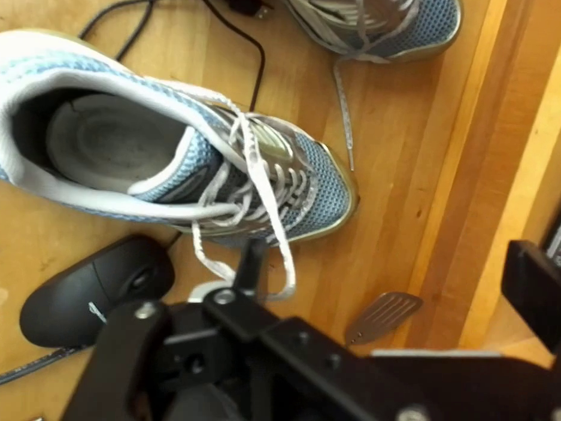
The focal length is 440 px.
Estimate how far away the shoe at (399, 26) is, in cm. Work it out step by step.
Actual size ≈ 12.3 cm
Endpoints: (300, 26), (460, 26)
Apparent size = 460 − 300 = 160 px
Depth = focal length × actual size / apparent size = 440 × 12.3 / 160 = 33.8 cm
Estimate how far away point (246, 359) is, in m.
0.10
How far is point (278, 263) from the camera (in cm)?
40.6
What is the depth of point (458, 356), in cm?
9.6
